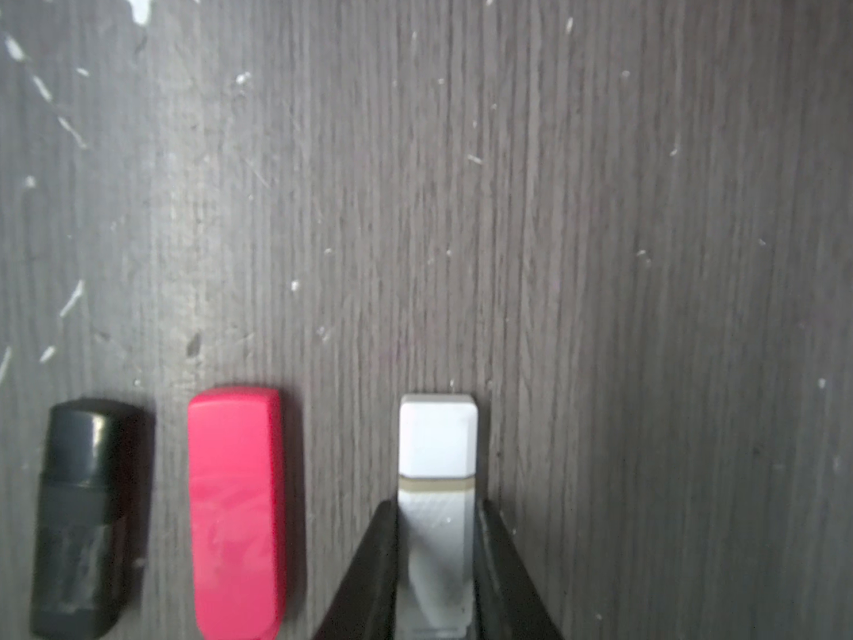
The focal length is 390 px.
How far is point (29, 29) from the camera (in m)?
0.085
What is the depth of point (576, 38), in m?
0.092
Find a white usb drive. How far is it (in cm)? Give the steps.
Location: (435, 457)
Edge pixels: (400, 516), (473, 518)
Size in the image = sqrt((473 - 400)^2 + (518 - 516)^2) = 73 px
Real size: about 1.7 cm
Depth = focal length * real size / size in the image = 390 * 1.7 / 73 = 9.1 cm
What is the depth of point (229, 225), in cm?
9.0
